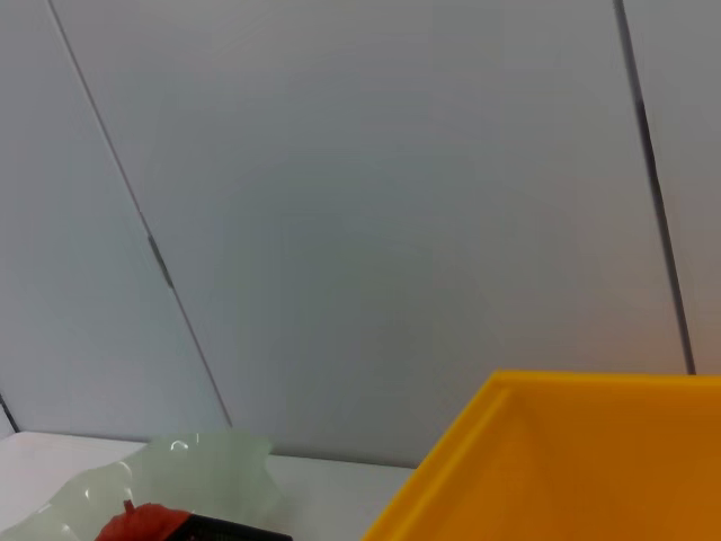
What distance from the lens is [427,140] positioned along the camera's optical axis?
1.346ft

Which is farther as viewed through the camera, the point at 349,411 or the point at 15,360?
the point at 15,360

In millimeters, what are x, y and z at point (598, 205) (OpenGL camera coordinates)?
(126, 36, -375)

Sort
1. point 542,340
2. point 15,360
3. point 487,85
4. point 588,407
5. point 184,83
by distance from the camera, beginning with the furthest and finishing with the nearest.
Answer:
point 15,360 > point 184,83 > point 542,340 > point 487,85 > point 588,407

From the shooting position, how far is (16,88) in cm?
59.0

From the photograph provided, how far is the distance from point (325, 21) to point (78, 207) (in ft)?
1.057

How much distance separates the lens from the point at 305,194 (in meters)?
0.474

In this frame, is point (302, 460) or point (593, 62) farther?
point (302, 460)

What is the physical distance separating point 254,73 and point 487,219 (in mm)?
183

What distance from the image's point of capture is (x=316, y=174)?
46.2 cm

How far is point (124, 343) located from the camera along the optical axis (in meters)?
0.667

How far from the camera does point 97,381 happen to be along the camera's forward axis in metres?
0.723

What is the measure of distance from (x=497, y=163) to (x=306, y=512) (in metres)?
0.292

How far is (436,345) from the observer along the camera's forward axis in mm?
469

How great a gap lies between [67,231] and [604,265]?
1.589ft

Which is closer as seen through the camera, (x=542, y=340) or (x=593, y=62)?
(x=593, y=62)

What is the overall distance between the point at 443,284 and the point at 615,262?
0.110m

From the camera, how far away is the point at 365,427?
0.537 m

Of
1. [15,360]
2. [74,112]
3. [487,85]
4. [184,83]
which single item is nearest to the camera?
[487,85]

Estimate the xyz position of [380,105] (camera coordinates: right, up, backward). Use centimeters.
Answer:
(0.7, 10.2, -41.6)

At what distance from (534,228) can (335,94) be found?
0.149 meters

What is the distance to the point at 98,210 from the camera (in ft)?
1.970

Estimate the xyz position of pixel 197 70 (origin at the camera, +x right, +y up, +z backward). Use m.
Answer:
(-0.119, 0.140, -0.477)
